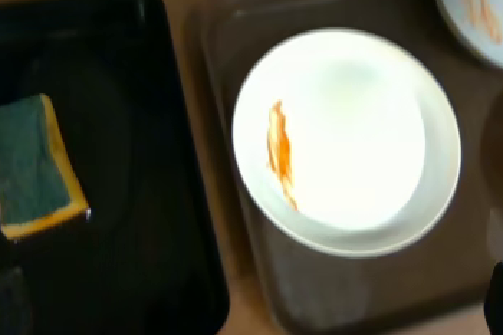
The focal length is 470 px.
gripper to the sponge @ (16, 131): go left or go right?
left
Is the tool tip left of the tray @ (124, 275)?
No
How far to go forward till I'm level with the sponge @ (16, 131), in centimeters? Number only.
22.5
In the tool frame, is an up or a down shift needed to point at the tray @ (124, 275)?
down
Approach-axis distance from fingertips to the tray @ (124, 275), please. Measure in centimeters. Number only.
18.6
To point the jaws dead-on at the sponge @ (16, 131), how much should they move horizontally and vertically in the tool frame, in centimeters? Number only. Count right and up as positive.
-17.4, -7.7
